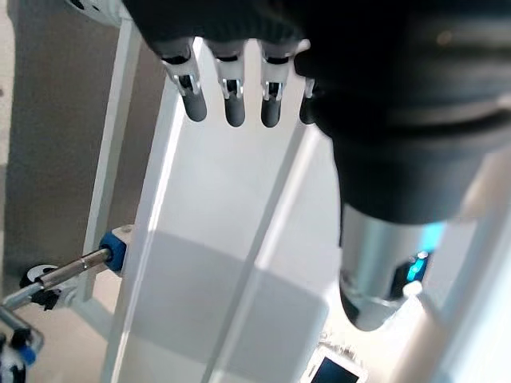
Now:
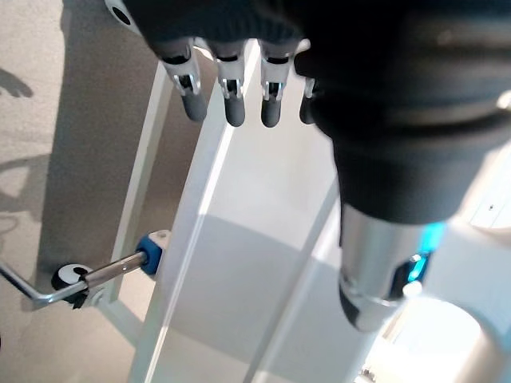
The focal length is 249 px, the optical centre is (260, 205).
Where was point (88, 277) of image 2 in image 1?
[43, 278]
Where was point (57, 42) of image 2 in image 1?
[5, 31]
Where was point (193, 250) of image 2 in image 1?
[152, 245]
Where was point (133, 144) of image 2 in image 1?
[99, 137]
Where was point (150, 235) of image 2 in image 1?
[114, 231]
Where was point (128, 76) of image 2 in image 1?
[88, 64]
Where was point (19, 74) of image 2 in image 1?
out of view
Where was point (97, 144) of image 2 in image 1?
[59, 137]
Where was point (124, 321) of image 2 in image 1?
[100, 319]
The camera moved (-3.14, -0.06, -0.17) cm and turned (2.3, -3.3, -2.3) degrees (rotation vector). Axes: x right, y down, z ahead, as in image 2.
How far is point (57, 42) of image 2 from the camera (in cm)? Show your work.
Match in image 1: (5, 31)
Lens distortion: too large to triangulate
Estimated depth: about 53.9 cm
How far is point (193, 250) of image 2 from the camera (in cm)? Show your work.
Match in image 1: (152, 245)
Lens distortion: small
Corrected for the turn = (152, 245) rotated by (-2.3, 3.3, 2.3) degrees = (166, 250)
Disparity in x = 166 - 193 = -27 px
Pixels from centre = 166 - 260 = -94 px
Depth = (focal length * move right - pixels from centre * move ahead) / disparity = (249 * (-3.14) - (-94) * (-0.17)) / (-27) = (-781.86 - 15.98) / (-27) = -797.84 / (-27) = 29.5 cm
